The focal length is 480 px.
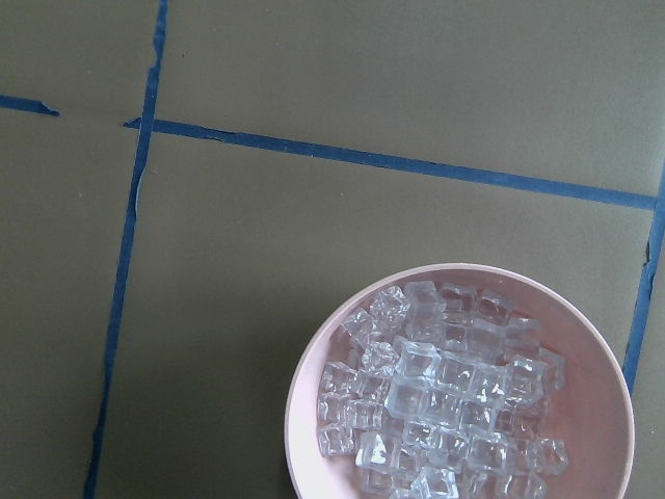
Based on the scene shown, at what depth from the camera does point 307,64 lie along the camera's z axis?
1.230 feet

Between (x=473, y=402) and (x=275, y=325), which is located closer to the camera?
(x=473, y=402)

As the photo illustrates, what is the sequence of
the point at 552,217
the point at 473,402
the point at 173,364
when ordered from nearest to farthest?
the point at 473,402 < the point at 552,217 < the point at 173,364

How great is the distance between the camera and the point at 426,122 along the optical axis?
370mm

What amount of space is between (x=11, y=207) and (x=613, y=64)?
0.488m

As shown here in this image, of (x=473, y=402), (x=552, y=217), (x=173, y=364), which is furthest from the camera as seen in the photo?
(x=173, y=364)

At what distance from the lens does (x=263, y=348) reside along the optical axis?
385mm

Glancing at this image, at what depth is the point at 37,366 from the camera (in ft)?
1.312

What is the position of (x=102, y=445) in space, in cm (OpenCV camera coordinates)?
(-19.2, 16.4, 39.8)

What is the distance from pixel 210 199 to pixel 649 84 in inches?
13.59

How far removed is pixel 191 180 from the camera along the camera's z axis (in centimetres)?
38.5

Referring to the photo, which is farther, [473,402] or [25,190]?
[25,190]

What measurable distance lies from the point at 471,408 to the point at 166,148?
11.84 inches

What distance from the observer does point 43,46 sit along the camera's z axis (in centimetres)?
39.0

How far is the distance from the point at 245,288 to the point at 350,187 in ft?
0.381

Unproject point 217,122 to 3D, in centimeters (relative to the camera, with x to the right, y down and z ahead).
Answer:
(-9.2, -10.0, 38.2)

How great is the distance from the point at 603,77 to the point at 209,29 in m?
0.304

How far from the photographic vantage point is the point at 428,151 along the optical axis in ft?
1.215

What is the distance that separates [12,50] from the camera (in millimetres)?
392

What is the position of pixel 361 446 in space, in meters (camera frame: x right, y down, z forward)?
(0.019, 0.137, 0.331)

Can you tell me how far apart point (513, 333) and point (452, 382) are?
2.08 inches

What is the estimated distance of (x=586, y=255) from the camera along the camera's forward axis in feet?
1.195

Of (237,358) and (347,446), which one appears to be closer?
(347,446)
